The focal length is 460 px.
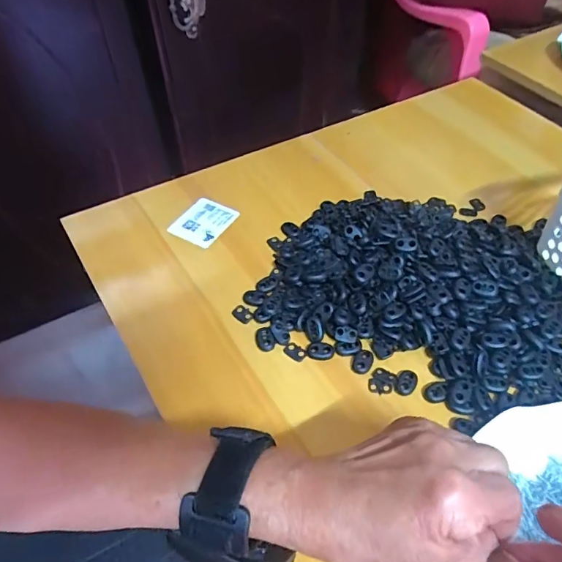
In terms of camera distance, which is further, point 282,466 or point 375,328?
point 375,328

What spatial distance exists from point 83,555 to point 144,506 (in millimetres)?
146

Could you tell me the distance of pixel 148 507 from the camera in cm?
22.9

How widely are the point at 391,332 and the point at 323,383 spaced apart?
6.8cm

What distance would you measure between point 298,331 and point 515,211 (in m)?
0.282

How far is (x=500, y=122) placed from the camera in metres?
0.634

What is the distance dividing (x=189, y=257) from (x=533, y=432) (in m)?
0.324

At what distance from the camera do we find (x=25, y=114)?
0.928m

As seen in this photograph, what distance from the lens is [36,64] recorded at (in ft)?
2.564

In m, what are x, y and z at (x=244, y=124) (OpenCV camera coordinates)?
(-0.083, -0.374, 1.128)

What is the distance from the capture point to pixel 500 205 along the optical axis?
0.493 m

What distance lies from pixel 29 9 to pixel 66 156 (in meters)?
0.380

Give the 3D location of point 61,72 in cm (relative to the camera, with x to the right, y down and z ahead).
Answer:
(-36.4, -34.7, 81.4)

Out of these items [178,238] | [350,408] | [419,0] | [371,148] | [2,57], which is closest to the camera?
[350,408]

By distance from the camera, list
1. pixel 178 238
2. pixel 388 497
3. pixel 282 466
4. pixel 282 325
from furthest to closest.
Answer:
pixel 178 238 > pixel 282 325 > pixel 282 466 > pixel 388 497

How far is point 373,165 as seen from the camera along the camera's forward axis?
0.635m

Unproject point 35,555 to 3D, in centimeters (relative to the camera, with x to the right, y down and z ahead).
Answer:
(-17.3, 19.5, 33.4)

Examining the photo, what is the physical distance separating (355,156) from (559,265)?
0.983 ft

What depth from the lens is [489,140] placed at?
0.644m

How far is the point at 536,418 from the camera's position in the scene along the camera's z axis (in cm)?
31.0

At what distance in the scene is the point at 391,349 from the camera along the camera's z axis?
1.211ft

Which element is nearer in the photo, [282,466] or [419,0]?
[282,466]

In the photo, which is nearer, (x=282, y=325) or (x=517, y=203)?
(x=282, y=325)
